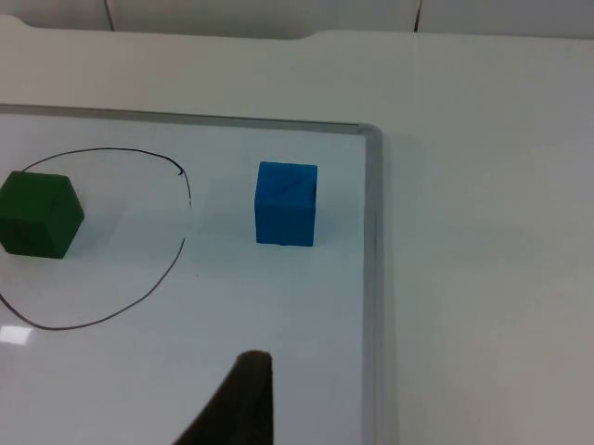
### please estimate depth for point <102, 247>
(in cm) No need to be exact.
48

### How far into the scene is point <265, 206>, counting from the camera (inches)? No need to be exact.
17

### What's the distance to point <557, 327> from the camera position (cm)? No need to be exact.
43

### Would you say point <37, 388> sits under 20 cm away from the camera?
no

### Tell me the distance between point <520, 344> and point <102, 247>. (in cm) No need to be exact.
34

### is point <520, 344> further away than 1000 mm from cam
no

